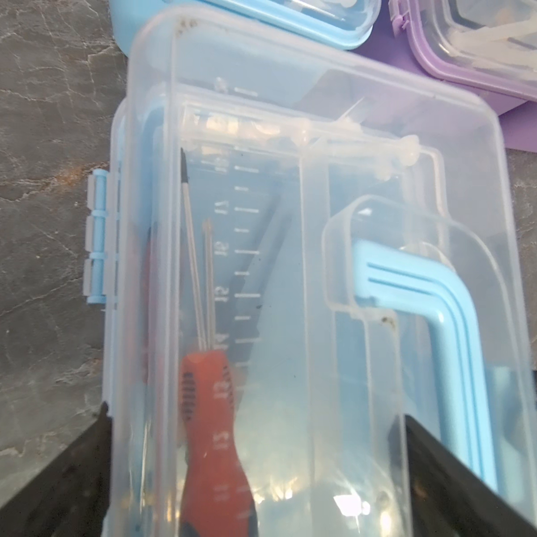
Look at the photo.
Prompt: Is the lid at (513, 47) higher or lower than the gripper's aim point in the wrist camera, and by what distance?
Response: up by 0.119 meters

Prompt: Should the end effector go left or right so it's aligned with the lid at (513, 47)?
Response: right

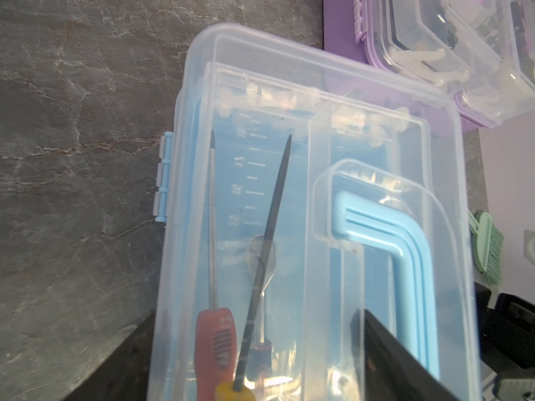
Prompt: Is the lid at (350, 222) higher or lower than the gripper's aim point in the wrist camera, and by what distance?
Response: up by 0.041 meters

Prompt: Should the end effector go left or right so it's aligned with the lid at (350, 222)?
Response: right

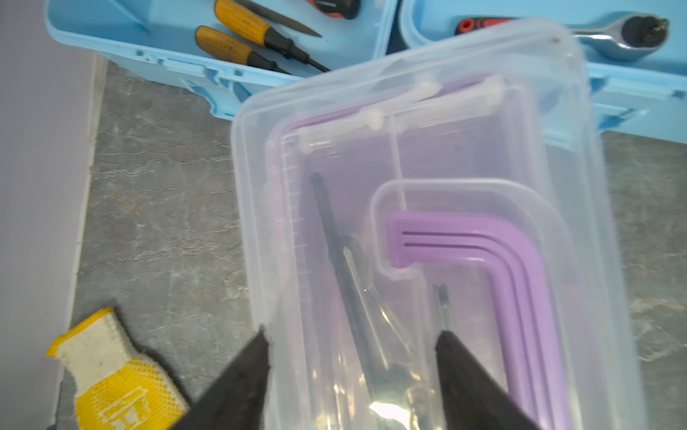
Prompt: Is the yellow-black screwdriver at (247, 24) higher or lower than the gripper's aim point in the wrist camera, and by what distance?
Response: up by 0.135 meters

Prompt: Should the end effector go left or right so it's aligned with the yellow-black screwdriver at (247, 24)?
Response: left

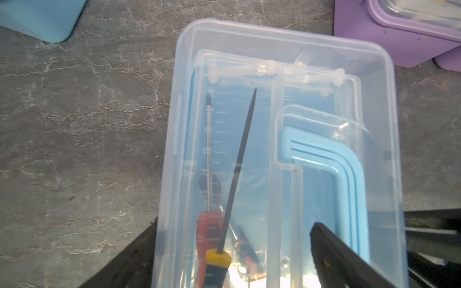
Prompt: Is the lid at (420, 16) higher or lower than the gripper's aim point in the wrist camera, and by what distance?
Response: up by 0.123 meters

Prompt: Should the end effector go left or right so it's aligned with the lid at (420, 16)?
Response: right

